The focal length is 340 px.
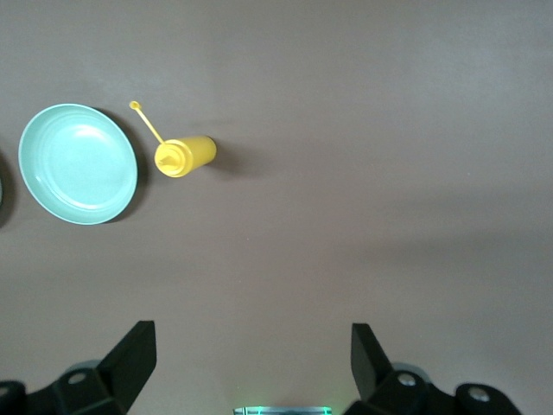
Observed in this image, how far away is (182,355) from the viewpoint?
2.140 feet

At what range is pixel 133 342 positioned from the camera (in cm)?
12.8

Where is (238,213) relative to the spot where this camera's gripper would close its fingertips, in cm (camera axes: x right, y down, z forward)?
(-5.9, -5.1, 41.1)

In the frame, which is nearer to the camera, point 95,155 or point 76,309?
point 95,155

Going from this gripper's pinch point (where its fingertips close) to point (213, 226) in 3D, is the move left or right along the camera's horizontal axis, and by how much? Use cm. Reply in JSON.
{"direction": "left", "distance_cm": 10.2}

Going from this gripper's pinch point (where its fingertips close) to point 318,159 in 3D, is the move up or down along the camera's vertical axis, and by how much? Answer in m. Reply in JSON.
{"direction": "up", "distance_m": 0.140}

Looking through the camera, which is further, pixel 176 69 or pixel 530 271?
pixel 530 271

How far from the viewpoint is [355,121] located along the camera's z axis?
1.736 feet

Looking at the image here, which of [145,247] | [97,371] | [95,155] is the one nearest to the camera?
[97,371]

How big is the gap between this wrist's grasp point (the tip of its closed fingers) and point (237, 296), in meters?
0.467

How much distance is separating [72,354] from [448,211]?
0.762 meters

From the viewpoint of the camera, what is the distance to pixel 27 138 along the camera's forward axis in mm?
539

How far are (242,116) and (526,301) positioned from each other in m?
0.590

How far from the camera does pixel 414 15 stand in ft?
1.606

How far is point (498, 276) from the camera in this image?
0.579 meters

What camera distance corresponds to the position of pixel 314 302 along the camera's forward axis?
0.609 meters

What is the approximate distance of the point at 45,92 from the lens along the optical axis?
1.783 feet

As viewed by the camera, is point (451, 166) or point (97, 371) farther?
point (451, 166)

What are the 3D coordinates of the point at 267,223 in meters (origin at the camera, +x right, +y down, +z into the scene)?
(-0.020, 0.025, 0.577)

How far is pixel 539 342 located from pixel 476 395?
2.259 feet

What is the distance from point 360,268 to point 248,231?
0.208m

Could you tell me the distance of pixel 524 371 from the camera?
621mm

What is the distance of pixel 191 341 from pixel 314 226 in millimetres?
332

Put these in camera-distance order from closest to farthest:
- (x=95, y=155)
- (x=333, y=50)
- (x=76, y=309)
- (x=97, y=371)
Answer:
(x=97, y=371)
(x=333, y=50)
(x=95, y=155)
(x=76, y=309)

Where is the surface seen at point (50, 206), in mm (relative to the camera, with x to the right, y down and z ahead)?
(-390, -5, 567)

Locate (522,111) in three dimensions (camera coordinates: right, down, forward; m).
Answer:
(0.378, -0.150, 0.513)

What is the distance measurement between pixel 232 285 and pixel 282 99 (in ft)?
1.099
